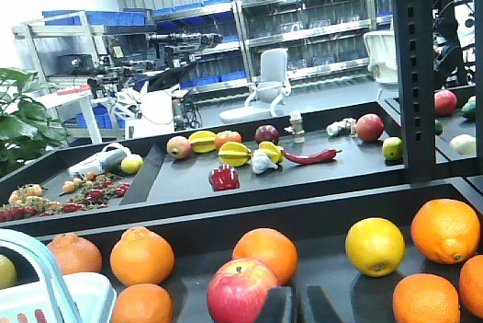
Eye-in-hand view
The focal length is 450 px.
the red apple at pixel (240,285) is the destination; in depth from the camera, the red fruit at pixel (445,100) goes closer
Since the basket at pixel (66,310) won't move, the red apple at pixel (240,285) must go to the left in the image to meet it.
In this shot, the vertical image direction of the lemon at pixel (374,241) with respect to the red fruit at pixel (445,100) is down.
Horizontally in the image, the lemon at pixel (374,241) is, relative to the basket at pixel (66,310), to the right.
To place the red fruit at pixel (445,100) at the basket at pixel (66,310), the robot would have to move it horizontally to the left in the image.
